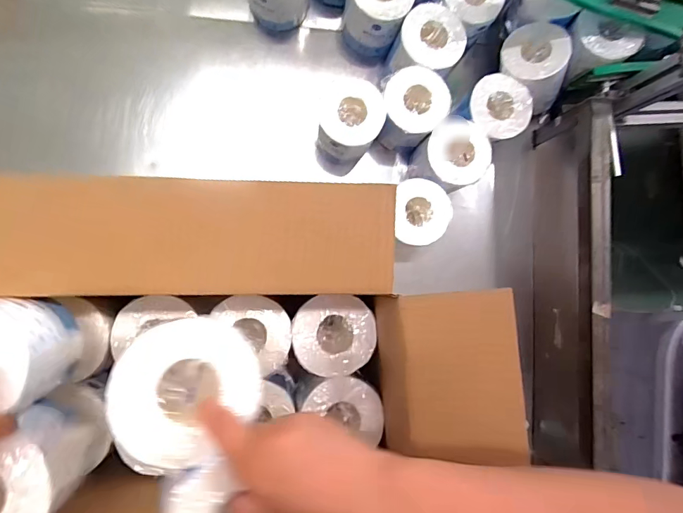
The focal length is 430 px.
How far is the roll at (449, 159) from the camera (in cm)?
67.1
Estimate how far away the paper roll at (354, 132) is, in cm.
68.8
